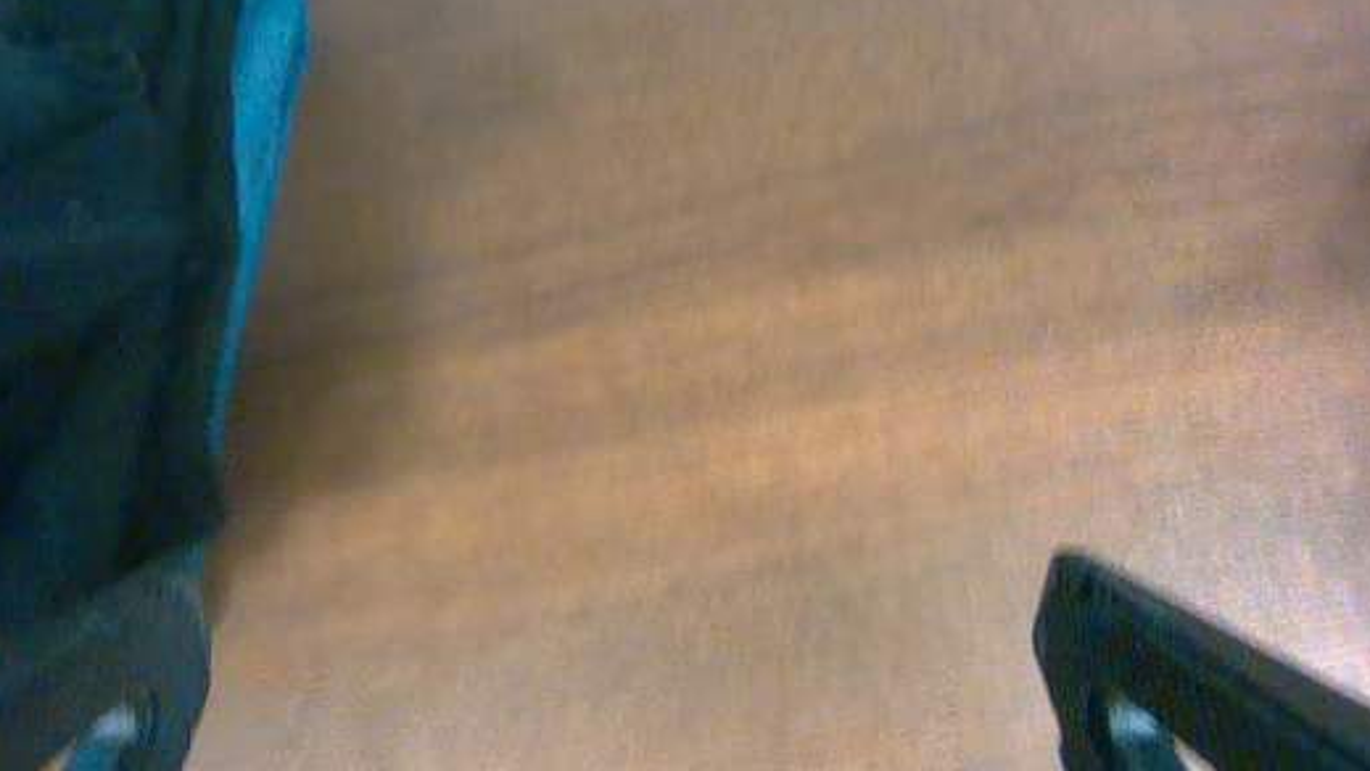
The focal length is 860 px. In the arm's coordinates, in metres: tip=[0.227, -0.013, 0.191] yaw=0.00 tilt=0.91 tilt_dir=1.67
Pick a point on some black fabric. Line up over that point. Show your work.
Black fabric: at (11, 215)
Spot straight below the gripper: (702, 668)
Gap right in the picture ≈ -0.160 m
Gap up in the picture ≈ 0.097 m
Picture right, in the arm's axes = (cos(yaw), sin(yaw)) = (cos(0.00), sin(0.00)) = (1.000, 0.000)
Picture up, in the arm's axes = (-sin(yaw), cos(yaw)) = (0.000, 1.000)
Move = gap right · picture right + gap up · picture up = -0.160 · (1.000, 0.000) + 0.097 · (0.000, 1.000) = (-0.160, 0.097) m
Goal = tip + move = (0.227, -0.013) + (-0.160, 0.097) = (0.067, 0.084) m
Length of the move = √((-0.160)² + 0.097²) = 0.187 m
Lined up already (within 0.02 m)? 0.187 ≥ 0.02, so no
